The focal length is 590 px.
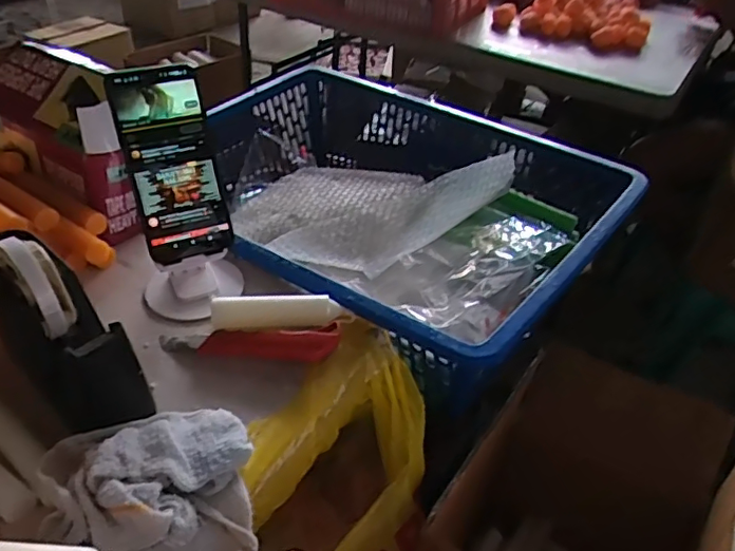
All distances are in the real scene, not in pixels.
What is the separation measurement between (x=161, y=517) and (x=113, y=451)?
0.056 m

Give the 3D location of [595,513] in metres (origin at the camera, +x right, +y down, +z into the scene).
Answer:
(0.353, 0.370, 0.910)

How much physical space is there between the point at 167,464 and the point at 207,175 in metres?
0.252

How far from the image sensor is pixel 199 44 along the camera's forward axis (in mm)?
2422

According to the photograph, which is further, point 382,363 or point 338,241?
point 338,241

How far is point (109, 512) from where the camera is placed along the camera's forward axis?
0.375 metres

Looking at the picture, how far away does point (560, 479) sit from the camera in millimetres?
943

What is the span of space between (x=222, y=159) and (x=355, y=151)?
233mm

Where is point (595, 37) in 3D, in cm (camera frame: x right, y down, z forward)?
(50.2, -52.5, 129.2)

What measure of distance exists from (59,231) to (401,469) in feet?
1.308

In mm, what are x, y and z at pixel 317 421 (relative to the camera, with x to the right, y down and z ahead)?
(-41, 121, 485)

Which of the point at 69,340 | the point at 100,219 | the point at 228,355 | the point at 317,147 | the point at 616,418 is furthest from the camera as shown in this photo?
the point at 317,147

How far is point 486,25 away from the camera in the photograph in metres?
1.401

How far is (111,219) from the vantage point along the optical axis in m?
0.620

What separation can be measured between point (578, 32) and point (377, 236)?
91.5cm

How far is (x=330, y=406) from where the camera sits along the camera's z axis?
1.632 feet

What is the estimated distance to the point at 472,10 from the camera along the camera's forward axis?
1.438m

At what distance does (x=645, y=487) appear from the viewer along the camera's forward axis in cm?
83.2

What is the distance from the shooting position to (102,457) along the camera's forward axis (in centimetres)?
39.0

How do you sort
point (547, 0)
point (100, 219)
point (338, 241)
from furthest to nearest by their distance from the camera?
point (547, 0)
point (338, 241)
point (100, 219)

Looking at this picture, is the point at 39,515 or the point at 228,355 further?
the point at 228,355

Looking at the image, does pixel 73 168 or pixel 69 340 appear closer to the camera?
pixel 69 340

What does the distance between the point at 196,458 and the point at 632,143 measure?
1.540 meters
